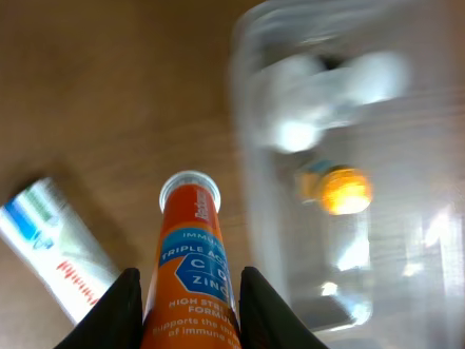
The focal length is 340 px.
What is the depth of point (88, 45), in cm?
29.6
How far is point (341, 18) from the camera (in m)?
0.311
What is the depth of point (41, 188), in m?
0.286
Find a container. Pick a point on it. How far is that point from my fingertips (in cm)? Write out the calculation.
Where the fingertips would meet: pixel (191, 286), depth ≈ 9.5 cm
Container: pixel (364, 271), depth ≈ 34.9 cm
Forward = object depth − fingertip depth = 34.9 − 9.5 = 25.4 cm
Right of the fingertips ≈ 17.5 cm
Down from the fingertips ≈ 7.5 cm
Distance = √(forward² + right² + down²) = √(25.4² + 17.5² + 7.5²) = 31.7 cm
